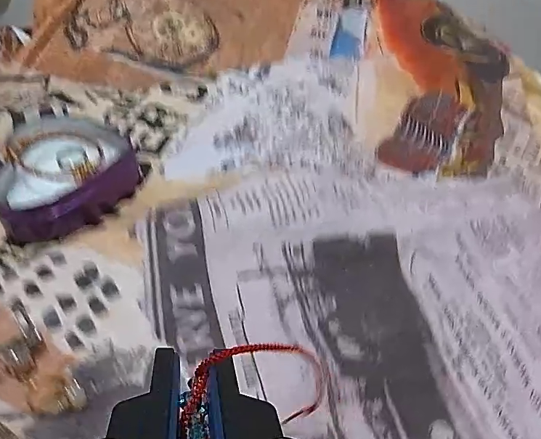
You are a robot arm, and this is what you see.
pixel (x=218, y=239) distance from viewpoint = 0.23 m
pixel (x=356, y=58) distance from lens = 0.62 m
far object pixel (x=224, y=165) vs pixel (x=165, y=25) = Pixel (x=165, y=25)
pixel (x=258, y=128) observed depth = 0.35 m
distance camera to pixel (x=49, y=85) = 0.51 m
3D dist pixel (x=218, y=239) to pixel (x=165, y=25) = 0.46 m
